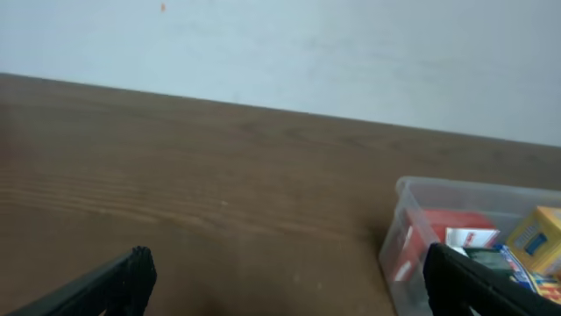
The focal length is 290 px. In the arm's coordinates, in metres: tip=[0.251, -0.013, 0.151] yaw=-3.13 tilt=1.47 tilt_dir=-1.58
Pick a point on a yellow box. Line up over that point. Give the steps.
Yellow box: at (535, 240)
Spot straight below the gripper: below the image
Error right in the image ≈ 0.273 m
Error up in the image ≈ 0.133 m
Image right, in the arm's axes = (cos(yaw), sin(yaw)) = (cos(-3.13), sin(-3.13)) = (-1.000, -0.012)
Image up, in the arm's axes = (-sin(yaw), cos(yaw)) = (0.012, -1.000)
Move = error right × image right + error up × image up = 0.273 × (-1.000, -0.012) + 0.133 × (0.012, -1.000) = (-0.271, -0.136) m
Goal = tip + move = (0.251, -0.013) + (-0.271, -0.136) = (-0.020, -0.149) m
Distance to move = √((-0.271)² + (-0.136)²) = 0.303 m
Lined up already (within 0.02 m)? 0.303 ≥ 0.02, so no
